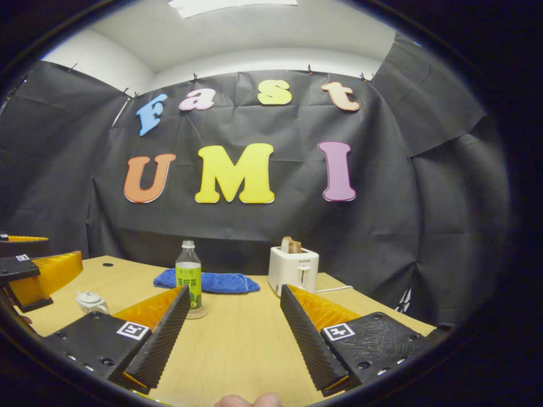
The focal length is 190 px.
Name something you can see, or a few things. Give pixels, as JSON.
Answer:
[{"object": "water bottle", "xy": [188, 277]}]

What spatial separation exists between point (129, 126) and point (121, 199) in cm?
66.4

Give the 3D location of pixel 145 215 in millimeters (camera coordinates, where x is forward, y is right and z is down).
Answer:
(741, -621, 67)

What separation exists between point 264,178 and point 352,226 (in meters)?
0.455

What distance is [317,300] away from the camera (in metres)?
0.110

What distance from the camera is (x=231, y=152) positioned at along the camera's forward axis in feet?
2.700

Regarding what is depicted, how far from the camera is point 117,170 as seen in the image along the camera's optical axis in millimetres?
805

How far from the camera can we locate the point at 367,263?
0.700 meters

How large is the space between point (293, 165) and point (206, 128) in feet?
1.733

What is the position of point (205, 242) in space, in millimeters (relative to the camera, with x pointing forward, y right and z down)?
(722, -279, 193)

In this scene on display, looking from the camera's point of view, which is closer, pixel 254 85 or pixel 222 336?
pixel 222 336

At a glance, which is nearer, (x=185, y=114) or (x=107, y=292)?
(x=107, y=292)

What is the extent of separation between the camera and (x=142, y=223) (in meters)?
0.730

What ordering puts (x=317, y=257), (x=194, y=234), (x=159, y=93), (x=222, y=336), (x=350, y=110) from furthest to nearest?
1. (x=159, y=93)
2. (x=350, y=110)
3. (x=194, y=234)
4. (x=317, y=257)
5. (x=222, y=336)

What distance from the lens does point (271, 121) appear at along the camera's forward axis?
34.46 inches

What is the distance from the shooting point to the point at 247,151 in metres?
0.823

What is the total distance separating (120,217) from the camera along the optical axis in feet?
2.404

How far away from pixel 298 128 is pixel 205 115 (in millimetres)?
539
